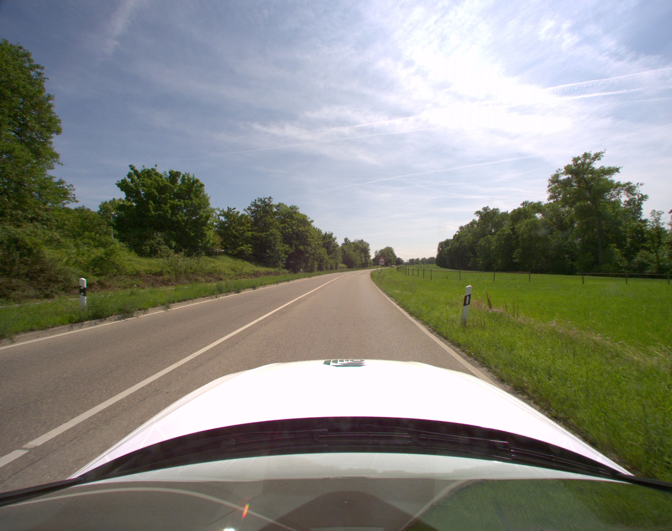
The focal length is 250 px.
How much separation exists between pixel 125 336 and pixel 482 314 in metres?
8.74

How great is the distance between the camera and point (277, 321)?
6711 millimetres

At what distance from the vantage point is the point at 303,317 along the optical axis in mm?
7257

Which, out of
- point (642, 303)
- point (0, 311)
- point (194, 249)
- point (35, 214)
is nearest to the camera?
point (0, 311)

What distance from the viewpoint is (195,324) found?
639 cm

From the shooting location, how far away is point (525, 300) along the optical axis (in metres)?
12.2

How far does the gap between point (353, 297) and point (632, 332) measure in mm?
8798

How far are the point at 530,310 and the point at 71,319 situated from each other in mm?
14589

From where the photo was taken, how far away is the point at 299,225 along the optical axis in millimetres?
44158

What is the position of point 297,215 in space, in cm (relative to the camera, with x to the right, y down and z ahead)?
(-805, -891, 4673)

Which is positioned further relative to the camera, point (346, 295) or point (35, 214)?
point (35, 214)

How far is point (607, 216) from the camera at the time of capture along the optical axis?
60.4m

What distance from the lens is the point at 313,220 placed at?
45985 mm

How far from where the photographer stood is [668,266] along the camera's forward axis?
52021 millimetres

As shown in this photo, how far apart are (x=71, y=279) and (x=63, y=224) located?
488 inches

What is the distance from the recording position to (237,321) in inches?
268

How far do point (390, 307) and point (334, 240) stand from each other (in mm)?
66587

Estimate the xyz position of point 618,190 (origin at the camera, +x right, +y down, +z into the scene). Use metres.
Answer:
(76.59, -20.00, 69.23)

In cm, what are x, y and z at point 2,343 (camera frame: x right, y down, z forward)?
(-644, 150, 479)

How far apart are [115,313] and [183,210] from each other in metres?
22.4

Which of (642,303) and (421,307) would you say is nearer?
(421,307)

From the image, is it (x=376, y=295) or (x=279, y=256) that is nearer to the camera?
(x=376, y=295)

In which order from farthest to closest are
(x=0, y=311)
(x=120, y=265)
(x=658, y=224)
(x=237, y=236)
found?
1. (x=658, y=224)
2. (x=237, y=236)
3. (x=120, y=265)
4. (x=0, y=311)
